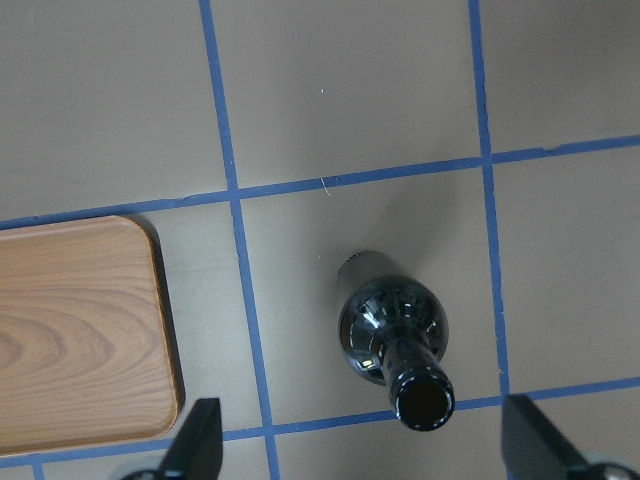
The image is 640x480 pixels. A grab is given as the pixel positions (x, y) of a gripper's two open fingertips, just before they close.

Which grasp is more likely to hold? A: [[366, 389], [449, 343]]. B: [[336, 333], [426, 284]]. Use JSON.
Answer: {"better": "A", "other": "misses"}

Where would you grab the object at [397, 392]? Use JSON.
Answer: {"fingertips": [[362, 389], [455, 347]]}

